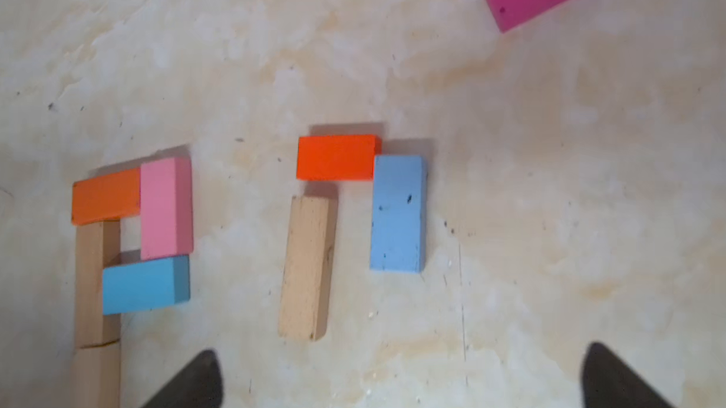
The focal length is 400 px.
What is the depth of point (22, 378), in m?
0.286
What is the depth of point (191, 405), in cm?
8.7
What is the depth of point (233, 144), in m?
0.272
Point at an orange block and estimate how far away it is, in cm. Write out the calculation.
Pixel: (105, 196)
Edges: (102, 176), (111, 220)
Size in pixels = sqrt((111 - 102)**2 + (220 - 176)**2) = 45 px
Real size ~ 3.0 cm
Depth = focal length * real size / size in pixels = 400 * 3.0 / 45 = 26.7 cm
